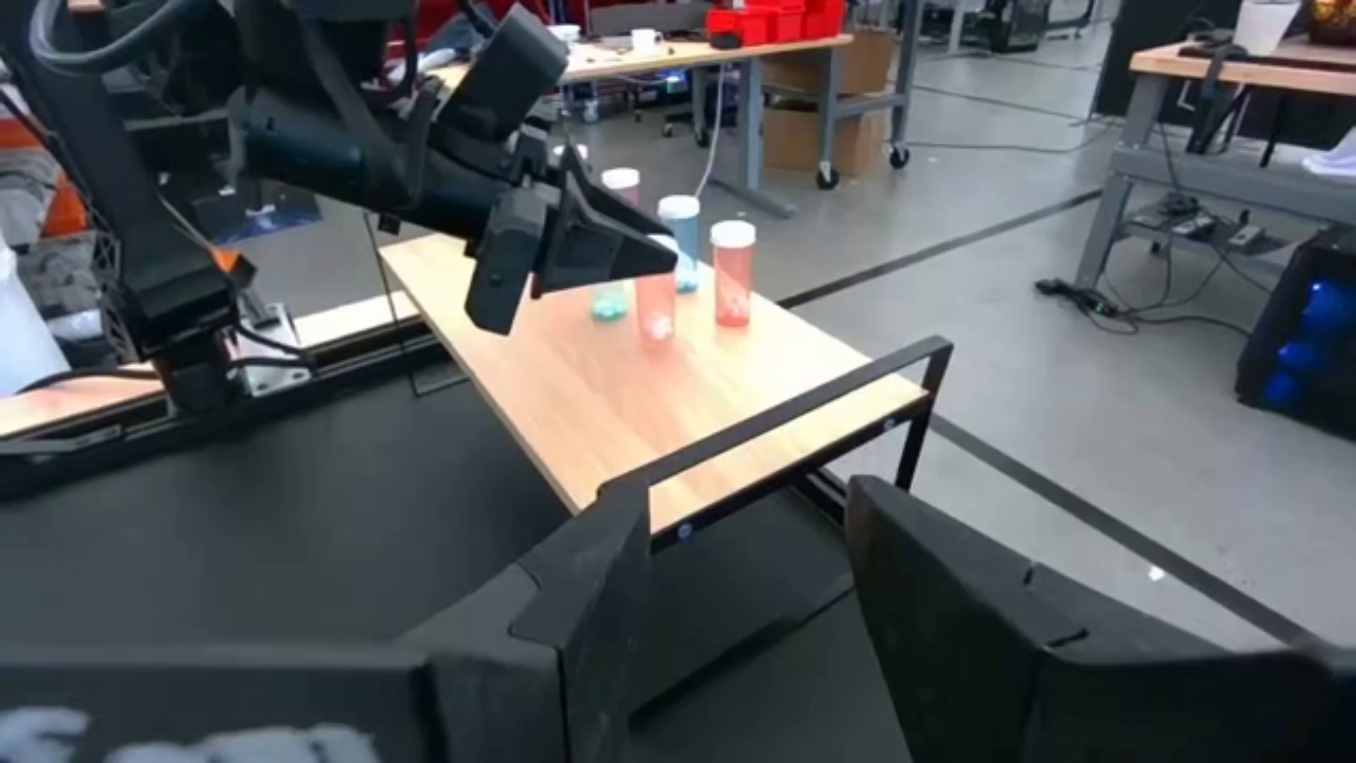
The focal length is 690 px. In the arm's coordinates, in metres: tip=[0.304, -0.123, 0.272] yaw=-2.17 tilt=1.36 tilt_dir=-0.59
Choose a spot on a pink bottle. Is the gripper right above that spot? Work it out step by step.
Pink bottle: at (732, 234)
Going straight down, the gripper lands: below the image
Offset right in the image ≈ 0.015 m
Offset up in the image ≈ 0.312 m
Image right, in the arm's axes = (cos(yaw), sin(yaw)) = (cos(-2.17), sin(-2.17)) = (-0.564, -0.826)
Image up, in the arm's axes = (-sin(yaw), cos(yaw)) = (0.826, -0.564)
Move = offset right × image right + offset up × image up = 0.015 × (-0.564, -0.826) + 0.312 × (0.826, -0.564) = (0.249, -0.188) m
New position = tip + move = (0.304, -0.123) + (0.249, -0.188) = (0.553, -0.311) m
Length of the move = √(0.249² + (-0.188)²) = 0.312 m
Lined up (within 0.02 m)? 0.312 ≥ 0.02, so no
